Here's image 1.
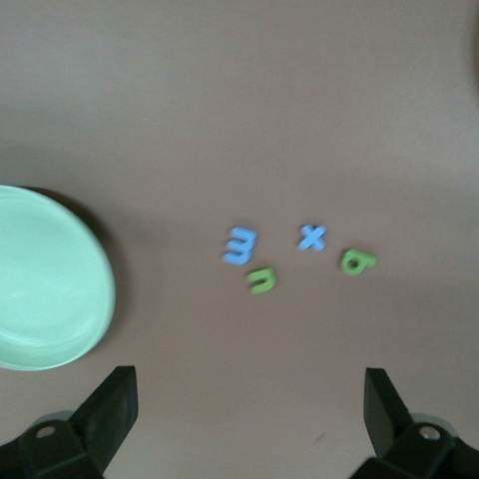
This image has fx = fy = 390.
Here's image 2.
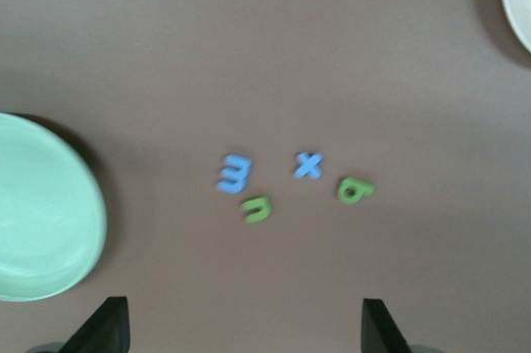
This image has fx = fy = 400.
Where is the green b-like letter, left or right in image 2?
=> right
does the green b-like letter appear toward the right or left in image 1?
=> right
